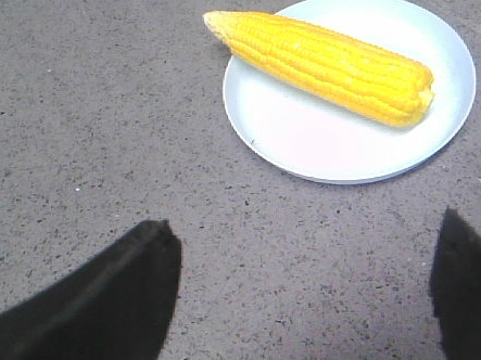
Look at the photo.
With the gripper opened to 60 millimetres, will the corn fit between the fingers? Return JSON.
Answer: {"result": true}
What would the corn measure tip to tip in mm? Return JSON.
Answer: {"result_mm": 183}
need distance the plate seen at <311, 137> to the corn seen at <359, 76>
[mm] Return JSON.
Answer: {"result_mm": 58}
